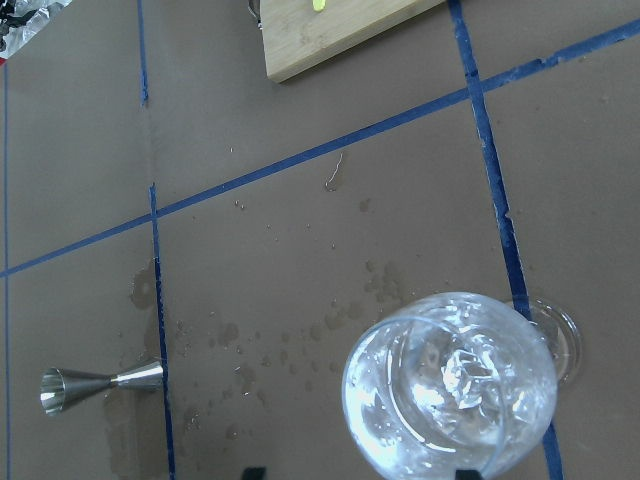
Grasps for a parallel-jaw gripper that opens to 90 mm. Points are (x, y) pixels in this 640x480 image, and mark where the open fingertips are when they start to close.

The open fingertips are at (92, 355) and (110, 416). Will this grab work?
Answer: No

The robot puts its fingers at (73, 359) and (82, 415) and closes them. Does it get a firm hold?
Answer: Yes

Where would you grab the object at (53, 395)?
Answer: [[77, 355], [81, 419]]

